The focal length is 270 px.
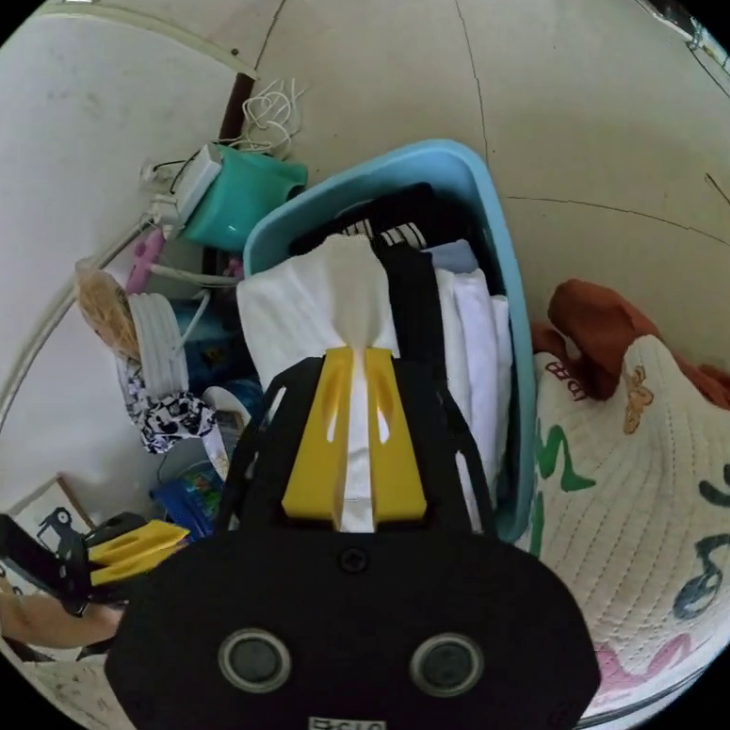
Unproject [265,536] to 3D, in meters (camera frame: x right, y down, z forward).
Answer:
(-0.022, 0.037, 0.049)

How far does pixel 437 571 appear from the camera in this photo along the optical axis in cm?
4.4

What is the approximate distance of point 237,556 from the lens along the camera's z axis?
44mm

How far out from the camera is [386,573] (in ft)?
0.143

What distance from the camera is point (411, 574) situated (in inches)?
1.71

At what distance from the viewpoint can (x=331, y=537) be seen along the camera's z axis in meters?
0.050

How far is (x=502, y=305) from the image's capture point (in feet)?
0.710

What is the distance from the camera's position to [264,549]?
4.6 cm

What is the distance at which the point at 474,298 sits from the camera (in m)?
0.204

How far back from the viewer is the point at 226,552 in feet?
0.146
